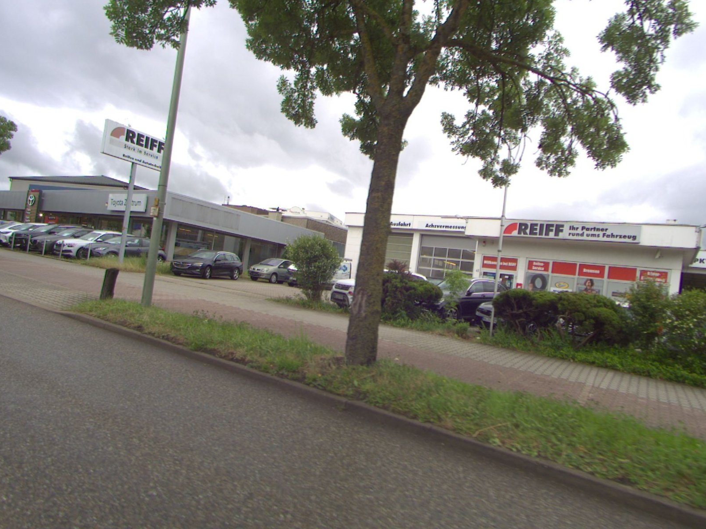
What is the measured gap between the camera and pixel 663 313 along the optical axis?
9.18 m

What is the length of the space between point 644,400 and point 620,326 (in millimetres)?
3325

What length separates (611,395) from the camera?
6.57 m

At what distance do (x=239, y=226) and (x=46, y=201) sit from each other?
1756 centimetres

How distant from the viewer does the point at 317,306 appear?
14056 mm

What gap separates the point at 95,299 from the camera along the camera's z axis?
32.7 ft

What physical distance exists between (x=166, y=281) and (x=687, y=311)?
1710 cm

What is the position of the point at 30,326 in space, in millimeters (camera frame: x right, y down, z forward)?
(-5054, 945, 7075)

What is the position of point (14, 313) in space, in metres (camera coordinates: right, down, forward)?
(-5.90, 0.84, 7.89)

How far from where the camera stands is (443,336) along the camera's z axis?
11216mm

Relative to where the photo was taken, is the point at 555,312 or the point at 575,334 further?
the point at 555,312

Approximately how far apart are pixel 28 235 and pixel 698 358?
102ft

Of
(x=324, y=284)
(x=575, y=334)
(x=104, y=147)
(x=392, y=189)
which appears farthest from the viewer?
(x=104, y=147)

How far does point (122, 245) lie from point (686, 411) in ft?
70.8

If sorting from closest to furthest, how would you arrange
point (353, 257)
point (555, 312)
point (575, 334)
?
point (575, 334) < point (555, 312) < point (353, 257)

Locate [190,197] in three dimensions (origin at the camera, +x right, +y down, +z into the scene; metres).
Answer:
(-9.78, -3.90, 26.96)

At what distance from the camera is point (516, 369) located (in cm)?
786

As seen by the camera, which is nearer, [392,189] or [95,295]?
[392,189]

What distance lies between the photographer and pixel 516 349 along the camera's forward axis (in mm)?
10279

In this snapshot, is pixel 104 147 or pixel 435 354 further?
pixel 104 147

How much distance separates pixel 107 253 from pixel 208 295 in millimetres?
9703

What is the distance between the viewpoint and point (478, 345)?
34.1 ft

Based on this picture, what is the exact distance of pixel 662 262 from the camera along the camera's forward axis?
59.1 feet
